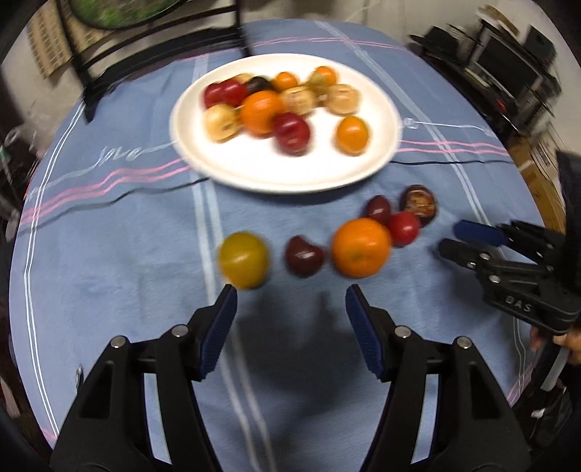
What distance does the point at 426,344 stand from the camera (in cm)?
6.2

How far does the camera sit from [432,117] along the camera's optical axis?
25.8 cm

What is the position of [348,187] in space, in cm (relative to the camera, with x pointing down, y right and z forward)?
(-4.0, 5.5, 20.5)

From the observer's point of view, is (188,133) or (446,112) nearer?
(188,133)

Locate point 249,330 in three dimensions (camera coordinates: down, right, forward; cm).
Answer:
(7.4, -3.0, 15.1)

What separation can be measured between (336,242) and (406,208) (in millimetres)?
85

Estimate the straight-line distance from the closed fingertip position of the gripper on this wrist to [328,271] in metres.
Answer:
0.052

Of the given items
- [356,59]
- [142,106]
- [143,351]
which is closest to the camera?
[143,351]

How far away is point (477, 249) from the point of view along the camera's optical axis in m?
0.126

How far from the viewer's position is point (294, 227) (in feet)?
0.616

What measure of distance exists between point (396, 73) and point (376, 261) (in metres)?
0.376

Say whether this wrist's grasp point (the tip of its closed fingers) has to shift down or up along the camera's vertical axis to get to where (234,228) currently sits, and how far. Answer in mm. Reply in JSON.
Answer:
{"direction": "up", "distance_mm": 36}

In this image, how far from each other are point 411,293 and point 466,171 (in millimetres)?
198

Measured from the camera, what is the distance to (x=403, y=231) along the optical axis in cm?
16.5

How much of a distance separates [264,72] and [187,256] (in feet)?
0.881

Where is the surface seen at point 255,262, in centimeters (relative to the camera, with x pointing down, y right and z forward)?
(2.1, -2.3, 14.6)

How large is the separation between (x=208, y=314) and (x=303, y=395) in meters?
0.106

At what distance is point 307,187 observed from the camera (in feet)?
0.537

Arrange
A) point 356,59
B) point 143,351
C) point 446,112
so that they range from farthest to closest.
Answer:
point 356,59 > point 446,112 > point 143,351

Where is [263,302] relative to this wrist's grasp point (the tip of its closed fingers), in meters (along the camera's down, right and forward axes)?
(0.019, -0.020, 0.030)

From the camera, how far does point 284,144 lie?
0.192m

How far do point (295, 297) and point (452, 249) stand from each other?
0.134 m

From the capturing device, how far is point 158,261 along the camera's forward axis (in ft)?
0.549

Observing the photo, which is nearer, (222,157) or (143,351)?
(143,351)

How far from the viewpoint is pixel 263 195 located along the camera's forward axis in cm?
19.8

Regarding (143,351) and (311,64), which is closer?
(143,351)

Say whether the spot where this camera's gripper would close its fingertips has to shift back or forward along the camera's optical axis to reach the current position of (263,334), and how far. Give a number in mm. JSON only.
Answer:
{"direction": "forward", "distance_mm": 20}
